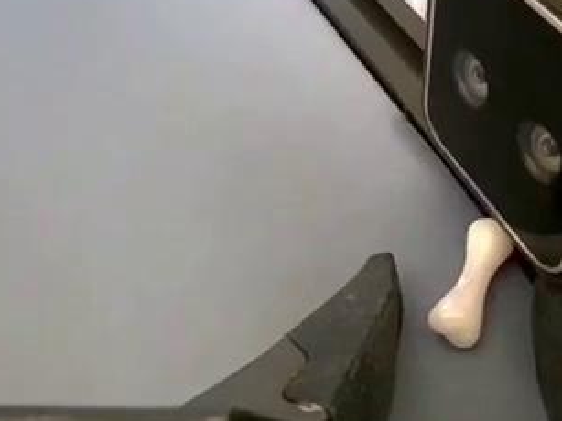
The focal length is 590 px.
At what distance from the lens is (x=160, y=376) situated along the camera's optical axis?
112mm

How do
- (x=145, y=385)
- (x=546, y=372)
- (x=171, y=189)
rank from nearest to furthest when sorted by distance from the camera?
(x=546, y=372) → (x=145, y=385) → (x=171, y=189)

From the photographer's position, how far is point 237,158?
0.14 metres

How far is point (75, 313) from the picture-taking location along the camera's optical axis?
122mm

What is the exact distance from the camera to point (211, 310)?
4.61 inches

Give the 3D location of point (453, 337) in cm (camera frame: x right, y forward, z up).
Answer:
(2.9, 9.9, -2.2)

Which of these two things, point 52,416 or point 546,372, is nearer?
point 52,416

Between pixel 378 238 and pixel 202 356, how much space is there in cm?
4.0

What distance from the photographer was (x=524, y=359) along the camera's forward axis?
0.322 ft

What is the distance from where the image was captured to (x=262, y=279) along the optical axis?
11.9 centimetres

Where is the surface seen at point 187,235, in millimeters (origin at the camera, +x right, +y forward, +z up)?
(-18, 127, -5)

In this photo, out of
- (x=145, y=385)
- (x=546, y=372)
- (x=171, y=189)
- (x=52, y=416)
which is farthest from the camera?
(x=171, y=189)

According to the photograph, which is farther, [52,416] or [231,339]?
[231,339]

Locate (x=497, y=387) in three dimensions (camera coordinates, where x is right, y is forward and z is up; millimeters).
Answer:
(37, 97, -30)

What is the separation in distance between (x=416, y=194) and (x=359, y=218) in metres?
0.01

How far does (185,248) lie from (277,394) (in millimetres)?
66

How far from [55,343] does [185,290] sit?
2.5cm

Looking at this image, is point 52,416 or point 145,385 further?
point 145,385

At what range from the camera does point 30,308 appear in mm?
124

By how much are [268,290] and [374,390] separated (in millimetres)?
42

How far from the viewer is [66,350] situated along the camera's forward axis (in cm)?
11.8

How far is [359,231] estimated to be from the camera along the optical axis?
120mm
